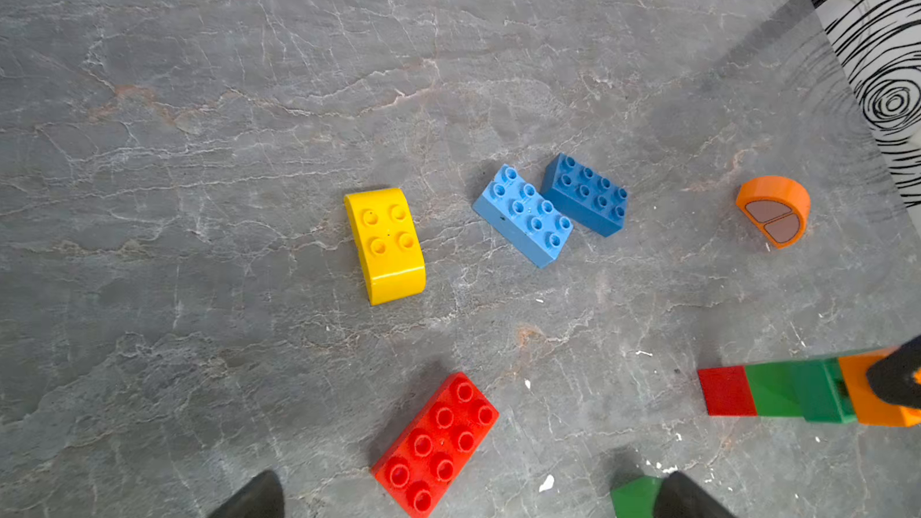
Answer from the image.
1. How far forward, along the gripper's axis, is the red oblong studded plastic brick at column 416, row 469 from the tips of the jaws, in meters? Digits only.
0.065
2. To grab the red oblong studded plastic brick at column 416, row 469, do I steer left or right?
left
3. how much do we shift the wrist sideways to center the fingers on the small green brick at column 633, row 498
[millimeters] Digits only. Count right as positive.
+95
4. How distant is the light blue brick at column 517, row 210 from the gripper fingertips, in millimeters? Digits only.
185
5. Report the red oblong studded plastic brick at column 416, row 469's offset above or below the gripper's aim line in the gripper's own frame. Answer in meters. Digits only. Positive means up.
-0.081
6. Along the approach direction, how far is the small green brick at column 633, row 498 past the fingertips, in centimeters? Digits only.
8.4
